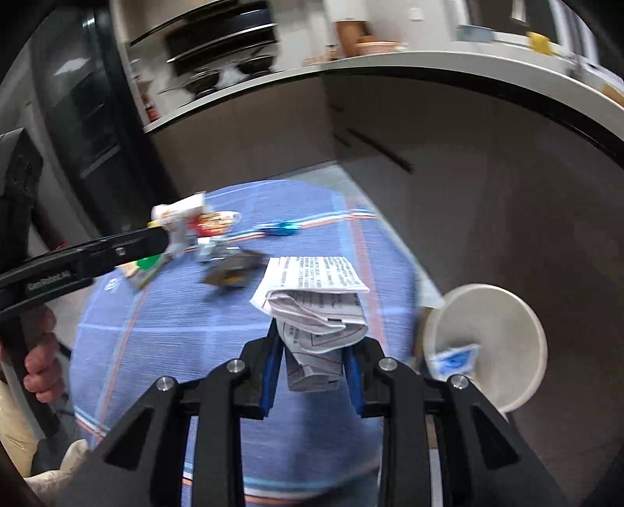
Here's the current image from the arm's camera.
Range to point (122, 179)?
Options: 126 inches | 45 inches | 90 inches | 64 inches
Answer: 45 inches
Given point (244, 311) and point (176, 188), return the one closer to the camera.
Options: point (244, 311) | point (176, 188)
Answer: point (244, 311)
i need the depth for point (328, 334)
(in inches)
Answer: 3 inches
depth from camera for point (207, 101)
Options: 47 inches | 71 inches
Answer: 47 inches
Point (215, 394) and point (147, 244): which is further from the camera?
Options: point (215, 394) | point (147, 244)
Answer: point (147, 244)
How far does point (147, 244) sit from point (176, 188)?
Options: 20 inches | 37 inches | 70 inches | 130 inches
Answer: 70 inches
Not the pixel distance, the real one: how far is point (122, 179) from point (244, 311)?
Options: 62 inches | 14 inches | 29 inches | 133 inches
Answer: 62 inches
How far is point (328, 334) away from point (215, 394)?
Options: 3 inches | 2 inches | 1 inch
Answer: 2 inches
